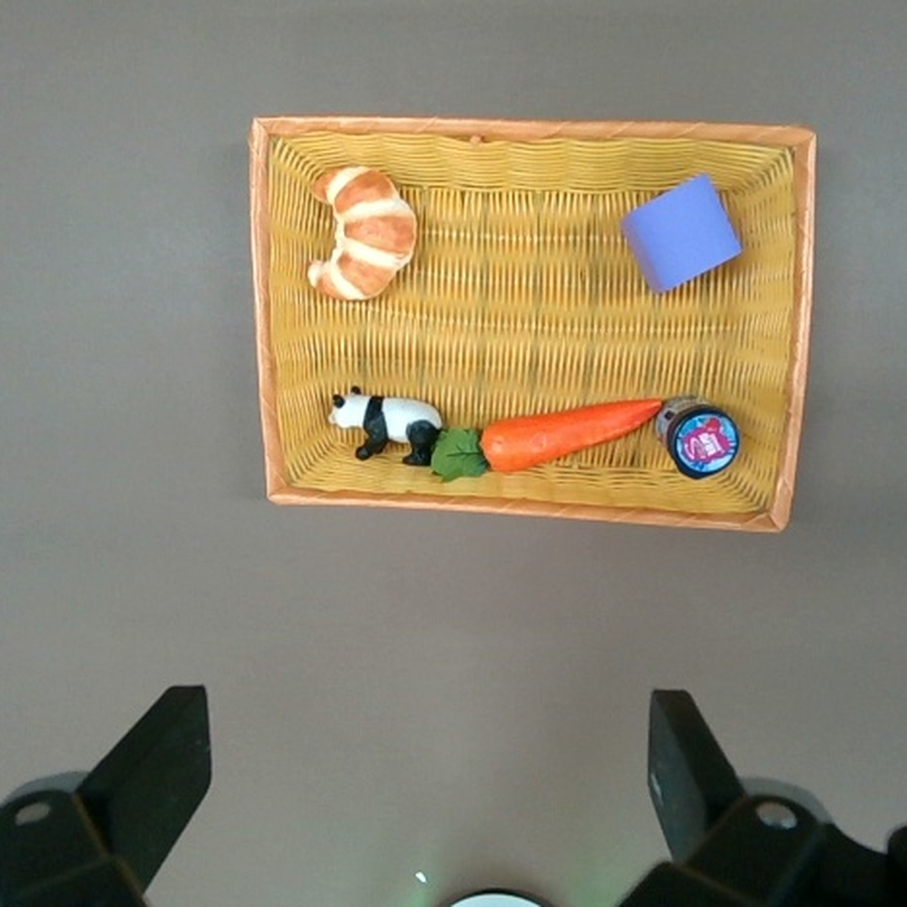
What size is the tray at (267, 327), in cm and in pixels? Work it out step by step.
Real span ≈ 40.2 cm
Edges: (255, 315), (808, 328)
Apparent span = √((808 − 255)² + (328 − 315)²) = 553 px
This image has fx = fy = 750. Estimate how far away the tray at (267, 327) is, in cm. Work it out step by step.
Distance from the camera = focal length × real span / apparent span = 750 × 40.2 / 553 = 54.5 cm
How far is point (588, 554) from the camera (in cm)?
63.1
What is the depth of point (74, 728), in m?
0.701
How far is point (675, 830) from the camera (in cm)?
12.9
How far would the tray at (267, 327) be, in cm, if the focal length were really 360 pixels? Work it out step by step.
Distance from the camera = focal length × real span / apparent span = 360 × 40.2 / 553 = 26.2 cm
